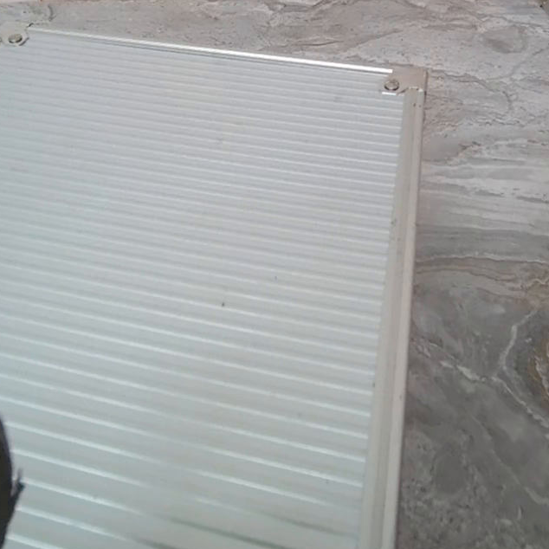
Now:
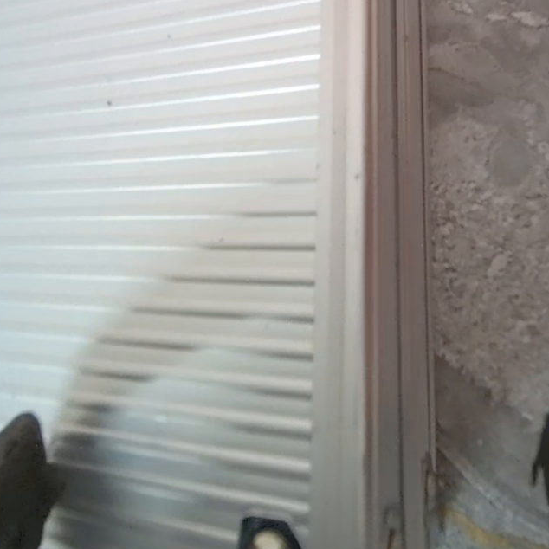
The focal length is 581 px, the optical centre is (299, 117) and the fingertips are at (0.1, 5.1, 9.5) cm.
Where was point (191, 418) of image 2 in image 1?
[226, 533]
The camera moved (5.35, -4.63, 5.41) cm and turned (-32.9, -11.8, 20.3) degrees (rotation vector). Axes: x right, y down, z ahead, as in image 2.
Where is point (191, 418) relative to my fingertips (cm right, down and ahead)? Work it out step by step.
Match in image 1: (226, 533)
Lens distortion: small
With the camera's turn undone = (226, 533) rotated by (32.9, 11.8, -20.3) degrees = (419, 132)
Disparity in y = 132 - 418 = -286 px
Pixels from centre = 132 - 117 = 15 px
Depth = (focal length * move down - pixels from centre * move ahead) / disparity = (581 * (-4.63) - 15 * 5.41) / (-286) = (-2690.03 - 81.15) / (-286) = -2771.18 / (-286) = 9.7 cm
Right of the camera ≈ -1.8 cm
Down from the camera ≈ 4.7 cm
Offset = (right, down, depth) - fingertips = (-1.8, 4.7, 9.7) - (0.1, 5.1, 9.5) = (-1.9, -0.4, 0.2) cm
If I closed now, would that point be between the fingertips? yes
